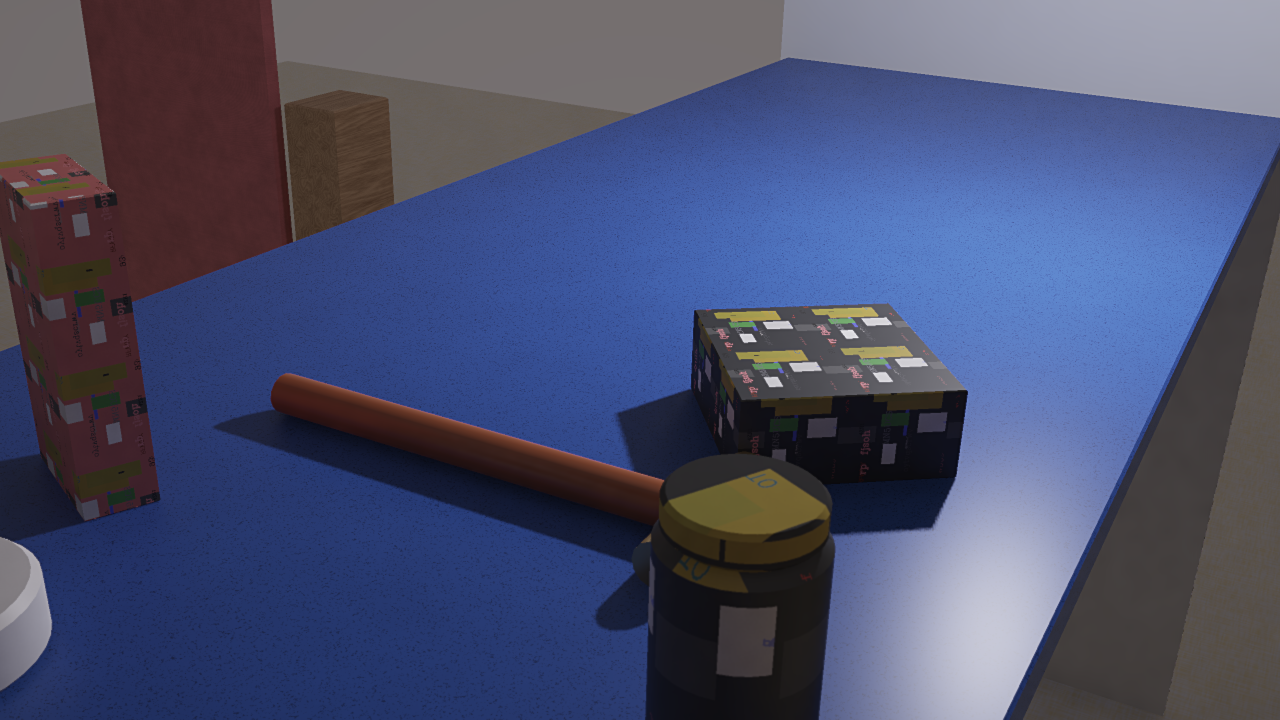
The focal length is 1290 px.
the jar at (739, 592) depth (from camera) = 43.3 cm
camera-nearest of the surface at (839, 429) and the surface at (852, 126) = the surface at (839, 429)
camera-to-box at (828, 391) distance = 71.8 cm
the hammer at (478, 452) distance from lens = 72.2 cm
